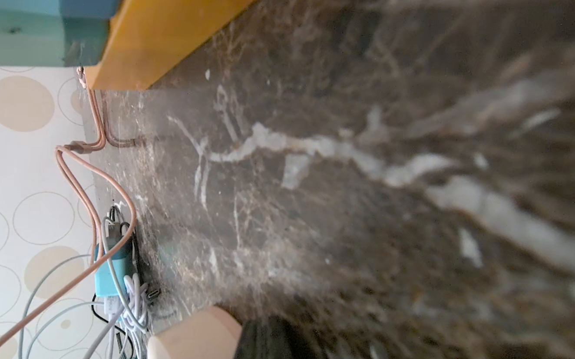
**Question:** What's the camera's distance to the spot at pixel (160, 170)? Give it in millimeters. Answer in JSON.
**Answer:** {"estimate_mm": 177}

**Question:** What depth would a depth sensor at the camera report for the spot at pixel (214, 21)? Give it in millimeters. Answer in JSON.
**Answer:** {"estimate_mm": 86}

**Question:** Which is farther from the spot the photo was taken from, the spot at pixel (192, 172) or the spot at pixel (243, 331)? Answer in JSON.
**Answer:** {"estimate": "spot at pixel (192, 172)"}

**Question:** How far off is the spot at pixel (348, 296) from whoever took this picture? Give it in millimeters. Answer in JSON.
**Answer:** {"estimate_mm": 71}

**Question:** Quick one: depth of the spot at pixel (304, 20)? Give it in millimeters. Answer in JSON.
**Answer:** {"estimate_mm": 66}

